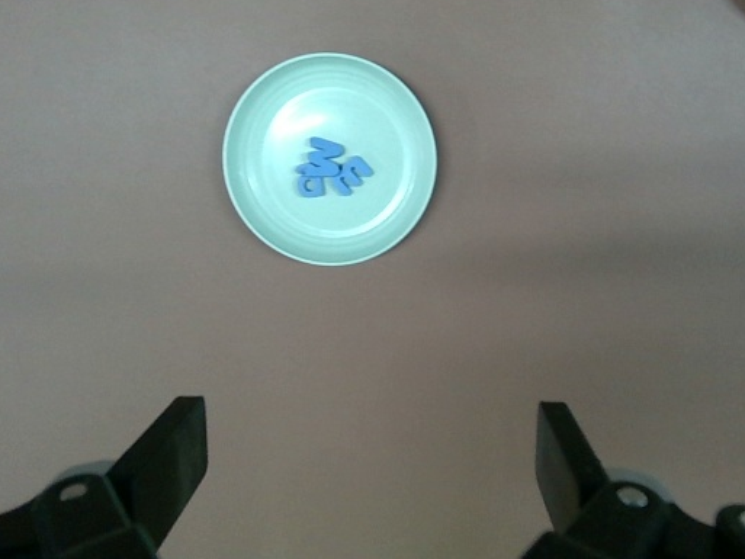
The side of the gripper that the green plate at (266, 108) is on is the left.
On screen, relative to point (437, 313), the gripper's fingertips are lower.
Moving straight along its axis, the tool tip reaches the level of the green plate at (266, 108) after 0.383m.
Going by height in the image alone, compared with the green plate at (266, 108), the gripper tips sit lower.
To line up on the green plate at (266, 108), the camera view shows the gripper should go up.
